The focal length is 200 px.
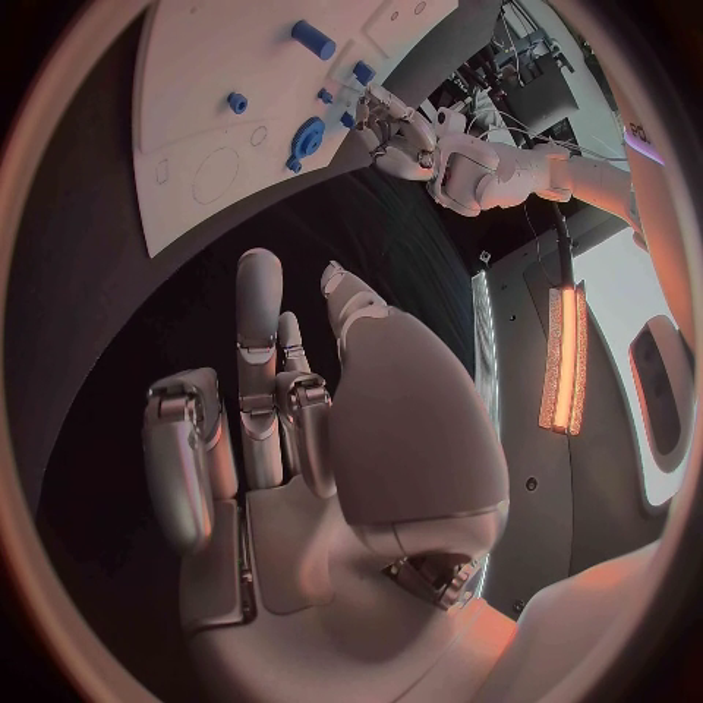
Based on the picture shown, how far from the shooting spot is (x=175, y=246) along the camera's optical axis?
0.196 metres

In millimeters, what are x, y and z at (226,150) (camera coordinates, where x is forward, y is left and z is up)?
(147, 129, 173)

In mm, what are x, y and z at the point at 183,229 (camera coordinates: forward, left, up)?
(176, 197, 119)

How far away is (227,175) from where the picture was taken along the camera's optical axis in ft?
0.584

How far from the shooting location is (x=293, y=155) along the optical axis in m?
0.252

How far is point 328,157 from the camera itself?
0.362 meters

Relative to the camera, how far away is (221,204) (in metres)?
0.208

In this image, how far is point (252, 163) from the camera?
7.86 inches

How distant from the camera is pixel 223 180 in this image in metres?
0.179

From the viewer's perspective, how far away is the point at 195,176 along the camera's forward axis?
13.8cm
